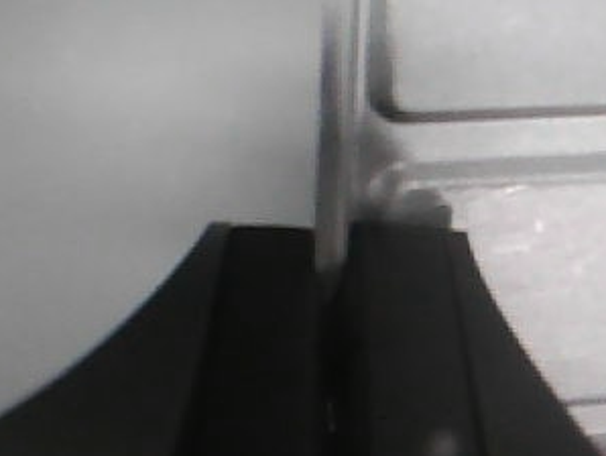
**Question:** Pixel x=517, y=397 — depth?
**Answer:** From the look of it, pixel x=517, y=397 is 3.4 in from the camera.

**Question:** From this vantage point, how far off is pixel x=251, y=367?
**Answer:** The estimated depth of pixel x=251, y=367 from the camera is 3.7 in.

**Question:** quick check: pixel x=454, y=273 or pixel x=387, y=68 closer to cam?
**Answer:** Pixel x=454, y=273 and pixel x=387, y=68 differ in depth, and the closer of them is pixel x=454, y=273.

